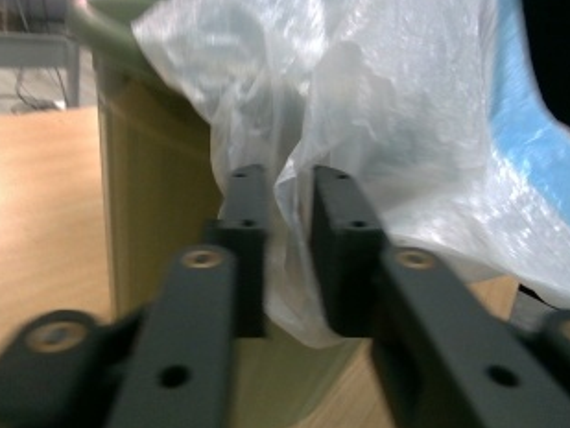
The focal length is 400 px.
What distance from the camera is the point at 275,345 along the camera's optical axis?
0.171 m

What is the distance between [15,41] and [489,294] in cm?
200.8

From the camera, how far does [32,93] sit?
2.099m

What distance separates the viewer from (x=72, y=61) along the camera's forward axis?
1870mm

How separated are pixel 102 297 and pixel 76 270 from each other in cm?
3.8

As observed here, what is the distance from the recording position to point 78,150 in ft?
1.525

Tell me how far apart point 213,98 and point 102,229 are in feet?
0.922

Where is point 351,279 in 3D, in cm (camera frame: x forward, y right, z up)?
(8.7, 1.4, -1.4)

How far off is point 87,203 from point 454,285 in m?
0.378

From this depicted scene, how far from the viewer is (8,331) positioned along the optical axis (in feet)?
0.798

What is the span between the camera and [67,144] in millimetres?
469

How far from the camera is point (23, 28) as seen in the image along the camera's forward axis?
8.734 feet

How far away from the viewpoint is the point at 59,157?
1.444 feet

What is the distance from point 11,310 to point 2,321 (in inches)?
0.40

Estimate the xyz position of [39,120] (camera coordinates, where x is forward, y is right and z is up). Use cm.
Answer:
(50.5, -32.2, 12.2)

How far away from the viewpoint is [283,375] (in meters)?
0.185

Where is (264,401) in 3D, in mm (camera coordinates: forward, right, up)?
(194, -10, -91)

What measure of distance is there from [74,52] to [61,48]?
0.057 metres
